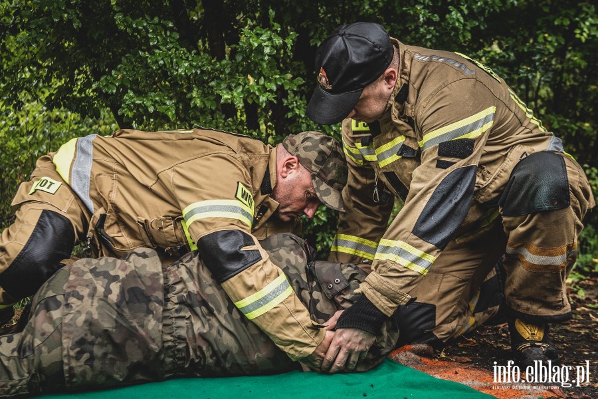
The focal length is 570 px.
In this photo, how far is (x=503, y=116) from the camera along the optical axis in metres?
3.37

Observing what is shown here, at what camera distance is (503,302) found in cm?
411

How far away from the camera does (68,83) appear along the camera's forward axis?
4863 millimetres

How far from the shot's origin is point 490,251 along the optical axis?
3908 millimetres

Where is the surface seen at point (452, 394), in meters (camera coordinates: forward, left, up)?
(2.79, -0.76, -0.96)

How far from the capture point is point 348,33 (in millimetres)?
3256

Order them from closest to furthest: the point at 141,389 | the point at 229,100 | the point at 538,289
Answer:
the point at 141,389 < the point at 538,289 < the point at 229,100

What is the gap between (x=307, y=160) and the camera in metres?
3.74

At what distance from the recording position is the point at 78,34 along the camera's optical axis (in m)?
4.60

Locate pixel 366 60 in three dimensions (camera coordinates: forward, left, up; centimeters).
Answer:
(317, -38, 78)

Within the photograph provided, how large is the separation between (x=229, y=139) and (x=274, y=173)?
359mm

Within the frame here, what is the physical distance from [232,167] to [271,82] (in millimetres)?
1228

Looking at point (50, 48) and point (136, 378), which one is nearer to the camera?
point (136, 378)

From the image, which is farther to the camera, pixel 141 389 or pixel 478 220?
pixel 478 220

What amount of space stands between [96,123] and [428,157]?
12.8 ft

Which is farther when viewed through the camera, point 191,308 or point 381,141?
point 381,141

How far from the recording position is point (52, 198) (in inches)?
134

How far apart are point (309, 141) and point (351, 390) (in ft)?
5.46

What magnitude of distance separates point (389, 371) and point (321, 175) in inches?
52.1

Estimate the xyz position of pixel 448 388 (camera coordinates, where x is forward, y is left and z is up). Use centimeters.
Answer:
(288, -76, -96)

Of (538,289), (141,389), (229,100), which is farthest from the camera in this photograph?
(229,100)

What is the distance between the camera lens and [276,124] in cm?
507

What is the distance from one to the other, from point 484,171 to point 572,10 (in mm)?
3073
